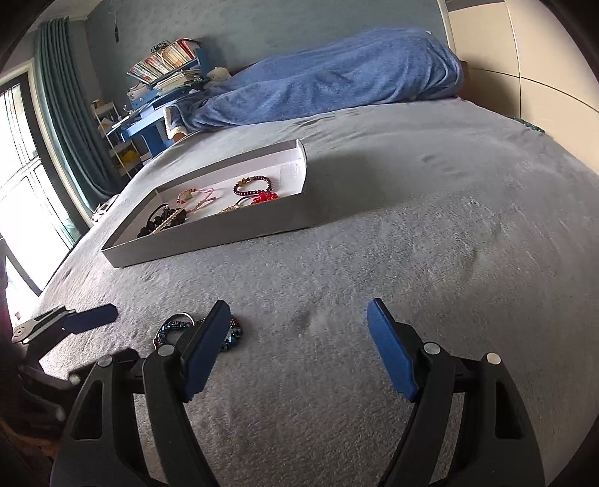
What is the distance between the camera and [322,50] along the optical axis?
0.844 meters

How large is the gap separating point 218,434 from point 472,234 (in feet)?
0.775

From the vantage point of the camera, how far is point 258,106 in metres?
0.867

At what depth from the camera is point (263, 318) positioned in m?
0.152

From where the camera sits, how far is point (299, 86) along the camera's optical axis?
787mm

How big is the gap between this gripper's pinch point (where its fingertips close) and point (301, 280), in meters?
0.043

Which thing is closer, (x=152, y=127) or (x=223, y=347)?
(x=223, y=347)

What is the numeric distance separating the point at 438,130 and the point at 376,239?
37.4 centimetres

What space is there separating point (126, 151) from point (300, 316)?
244.4 cm

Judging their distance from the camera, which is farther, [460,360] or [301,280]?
[301,280]

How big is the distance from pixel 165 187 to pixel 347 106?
2.419 feet

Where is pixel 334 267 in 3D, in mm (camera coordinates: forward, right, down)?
(172, 28, 16)

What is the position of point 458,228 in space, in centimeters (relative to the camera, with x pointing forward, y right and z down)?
(16.6, 14.3, -1.5)

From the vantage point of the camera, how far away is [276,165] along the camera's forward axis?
358 millimetres

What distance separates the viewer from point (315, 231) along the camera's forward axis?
0.212 m

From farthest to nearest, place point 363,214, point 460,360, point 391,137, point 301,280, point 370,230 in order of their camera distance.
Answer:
point 391,137, point 363,214, point 370,230, point 301,280, point 460,360

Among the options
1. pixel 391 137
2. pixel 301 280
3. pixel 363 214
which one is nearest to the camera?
pixel 301 280

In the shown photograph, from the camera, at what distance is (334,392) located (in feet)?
0.339

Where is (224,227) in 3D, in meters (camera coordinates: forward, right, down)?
(0.216, -0.070, -0.017)

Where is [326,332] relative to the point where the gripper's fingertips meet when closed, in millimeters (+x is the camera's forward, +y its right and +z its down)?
(5, 17, 16)

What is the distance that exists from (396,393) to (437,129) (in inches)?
19.61

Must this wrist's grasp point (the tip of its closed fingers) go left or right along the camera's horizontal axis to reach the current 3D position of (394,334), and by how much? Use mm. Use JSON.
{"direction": "right", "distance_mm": 38}

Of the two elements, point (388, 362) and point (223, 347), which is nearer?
point (388, 362)

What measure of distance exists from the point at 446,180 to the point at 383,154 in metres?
0.124

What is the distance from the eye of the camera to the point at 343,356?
118 mm

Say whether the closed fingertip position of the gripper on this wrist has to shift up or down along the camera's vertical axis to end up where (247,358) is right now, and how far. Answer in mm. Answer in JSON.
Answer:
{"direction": "down", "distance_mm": 34}

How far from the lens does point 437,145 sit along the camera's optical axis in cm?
31.1
